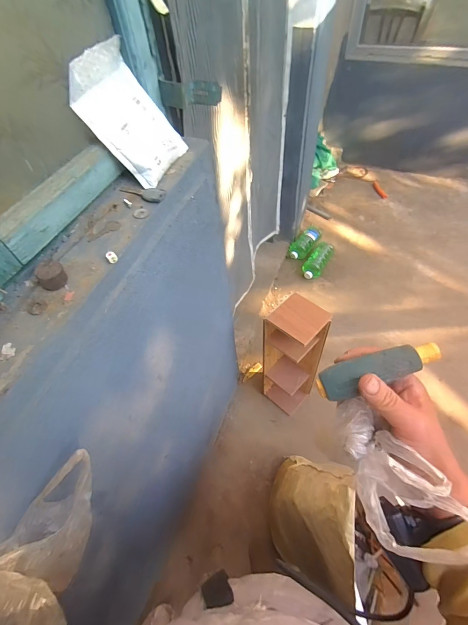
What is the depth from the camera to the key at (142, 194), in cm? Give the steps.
Edge pixels: (120, 191), (165, 192)
Physical size across the view ~ 7.1 cm
Apparent size = sqrt((165 - 120)**2 + (192 - 191)**2) = 45 px
Focal length ~ 320 px
Distance = focal length * physical size / apparent size = 320 * 7.1 / 45 = 50.5 cm
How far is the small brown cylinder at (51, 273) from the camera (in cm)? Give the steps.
Edge pixels: (35, 275), (67, 275)
Physical size across the view ~ 4.1 cm
Apparent size = 67 - 35 = 32 px
Distance = focal length * physical size / apparent size = 320 * 4.1 / 32 = 41.0 cm
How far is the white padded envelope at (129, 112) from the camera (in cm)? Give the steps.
Edge pixels: (74, 58), (156, 188)
Physical size across the view ~ 23.6 cm
Apparent size = sqrt((156 - 74)**2 + (188 - 58)**2) = 154 px
Distance = focal length * physical size / apparent size = 320 * 23.6 / 154 = 49.0 cm
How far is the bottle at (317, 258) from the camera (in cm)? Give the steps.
Edge pixels: (329, 243), (305, 279)
Physical size across the view ~ 23.1 cm
Apparent size = sqrt((329 - 305)**2 + (279 - 243)**2) = 43 px
Distance = focal length * physical size / apparent size = 320 * 23.1 / 43 = 171.9 cm
